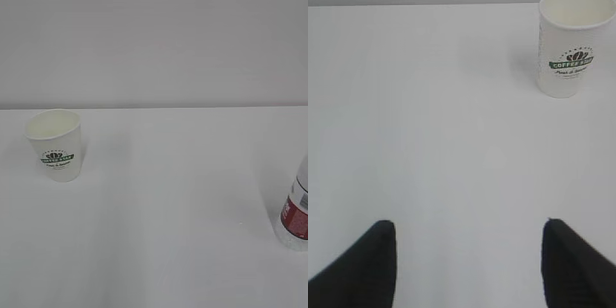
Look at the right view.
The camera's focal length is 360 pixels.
From the hand's current position, the cup near (576, 41) is to the right.
Along the gripper's pointing direction, the cup near (576, 41) lies ahead of the fingertips by 33 centimeters.
